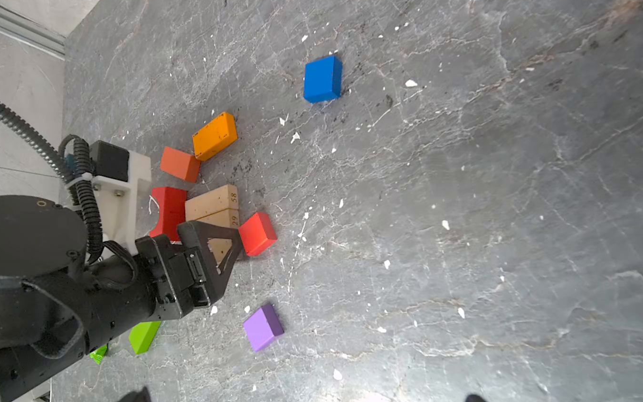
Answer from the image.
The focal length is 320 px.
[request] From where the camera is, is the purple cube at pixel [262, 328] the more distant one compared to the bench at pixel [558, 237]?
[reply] yep
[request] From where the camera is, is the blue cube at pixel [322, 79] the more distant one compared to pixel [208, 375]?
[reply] nope
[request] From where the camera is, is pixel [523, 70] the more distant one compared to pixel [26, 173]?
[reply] nope
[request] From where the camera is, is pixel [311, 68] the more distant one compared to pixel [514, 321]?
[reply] yep
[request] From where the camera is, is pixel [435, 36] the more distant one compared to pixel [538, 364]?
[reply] yep
